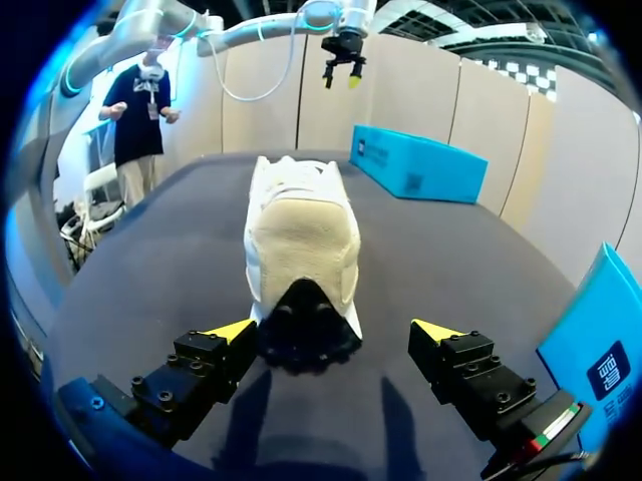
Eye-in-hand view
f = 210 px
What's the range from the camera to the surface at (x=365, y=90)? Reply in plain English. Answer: About 144.4 cm from the camera.
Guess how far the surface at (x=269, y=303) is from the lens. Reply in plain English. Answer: About 11.0 cm.
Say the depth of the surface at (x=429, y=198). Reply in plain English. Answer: It's 48.2 cm away.
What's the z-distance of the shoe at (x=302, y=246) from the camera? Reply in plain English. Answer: Approximately 10.3 cm.
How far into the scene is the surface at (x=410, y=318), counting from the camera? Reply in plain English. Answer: Close to 19.0 cm.
